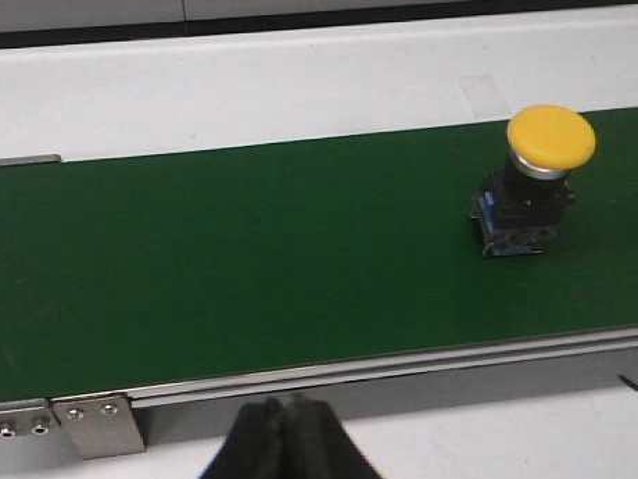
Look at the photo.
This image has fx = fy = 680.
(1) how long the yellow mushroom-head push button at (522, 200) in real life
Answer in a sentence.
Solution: At full length, the yellow mushroom-head push button at (522, 200) measures close to 3.1 inches.
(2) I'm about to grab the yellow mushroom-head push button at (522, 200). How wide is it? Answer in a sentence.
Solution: Edge to edge, the yellow mushroom-head push button at (522, 200) spans 1.5 inches.
